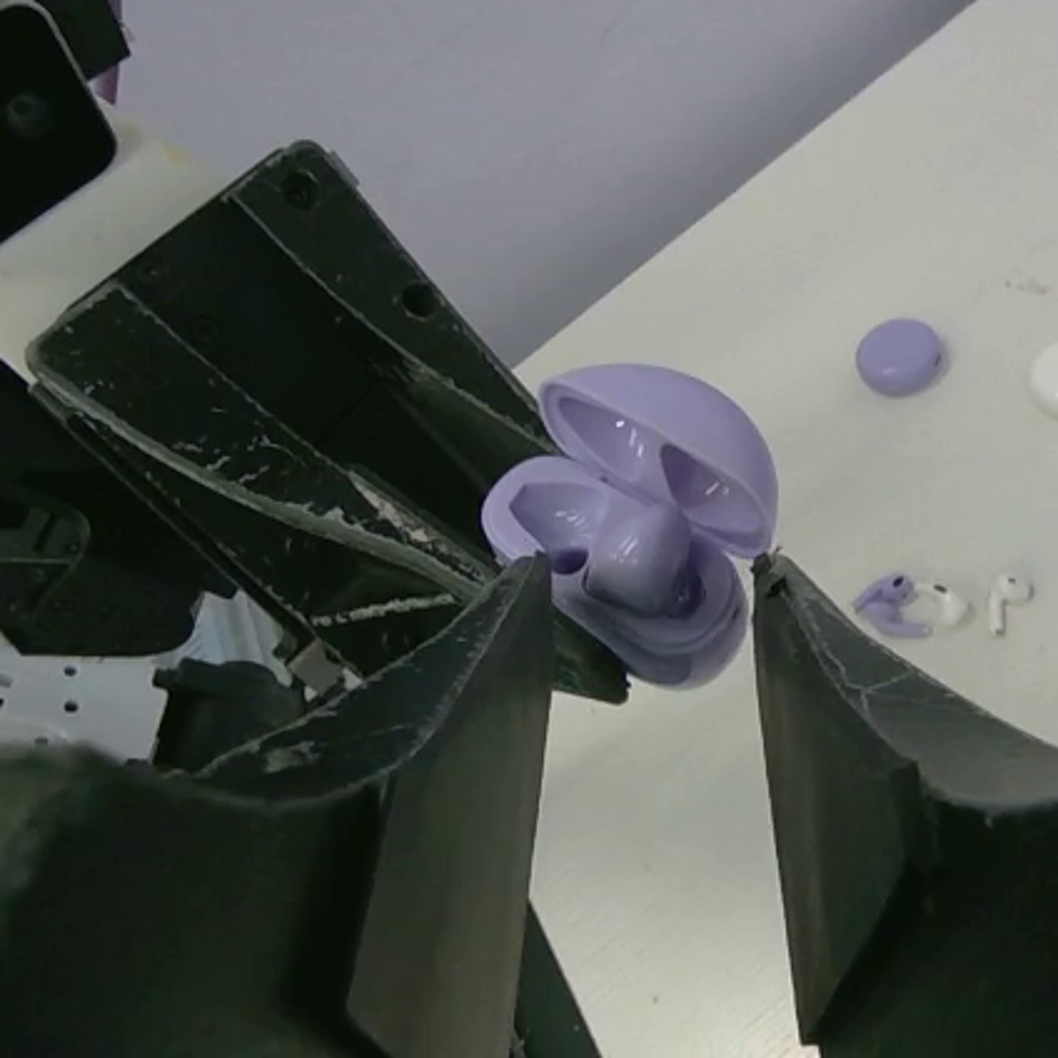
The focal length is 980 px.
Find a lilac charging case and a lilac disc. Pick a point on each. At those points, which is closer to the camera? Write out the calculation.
Lilac charging case: at (652, 435), depth ≈ 15.0 cm
Lilac disc: at (897, 358), depth ≈ 56.4 cm
Comparison: 15.0 < 56.4
Closer: lilac charging case
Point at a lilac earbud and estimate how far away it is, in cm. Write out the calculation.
Location: (642, 547)
Edge pixels: (629, 609), (649, 504)
Size in the image = √((649 − 629)² + (609 − 504)²) = 107 px
Physical size ≈ 1.6 cm
Depth = focal length × physical size / size in the image = 980 × 1.6 / 107 = 14.7 cm
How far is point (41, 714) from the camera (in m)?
0.412
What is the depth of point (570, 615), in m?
0.152
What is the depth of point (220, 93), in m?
0.603
